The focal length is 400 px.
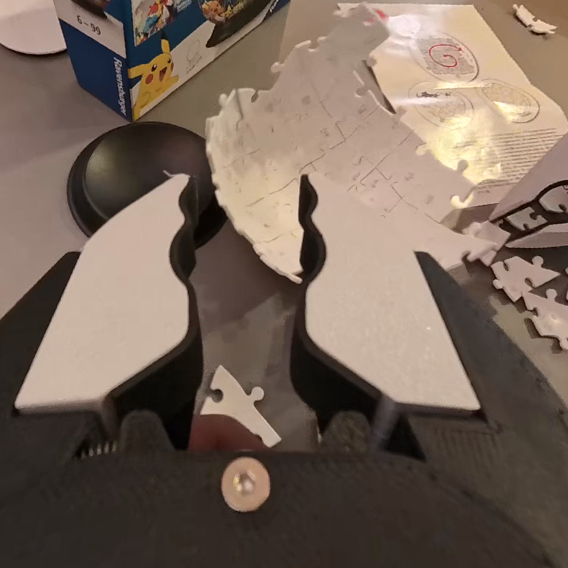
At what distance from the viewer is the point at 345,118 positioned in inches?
8.15

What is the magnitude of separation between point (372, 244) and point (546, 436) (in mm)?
46

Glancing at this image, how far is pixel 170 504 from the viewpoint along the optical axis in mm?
52

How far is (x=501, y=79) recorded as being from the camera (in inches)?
13.00

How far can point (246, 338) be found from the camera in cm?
20.5

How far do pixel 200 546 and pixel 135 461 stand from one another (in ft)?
0.041

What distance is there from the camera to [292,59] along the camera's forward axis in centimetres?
18.4

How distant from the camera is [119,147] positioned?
0.203 metres

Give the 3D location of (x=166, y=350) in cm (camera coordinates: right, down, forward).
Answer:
(-2.1, 1.1, 7.1)

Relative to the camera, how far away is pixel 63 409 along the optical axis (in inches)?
2.48

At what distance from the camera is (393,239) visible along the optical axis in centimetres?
9.9

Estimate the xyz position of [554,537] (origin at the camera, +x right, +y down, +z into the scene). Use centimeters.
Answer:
(3.2, 2.9, 5.8)

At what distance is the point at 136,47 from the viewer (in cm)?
17.7

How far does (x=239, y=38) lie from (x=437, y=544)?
0.307m

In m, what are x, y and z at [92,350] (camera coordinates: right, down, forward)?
(-0.034, 0.011, 0.070)
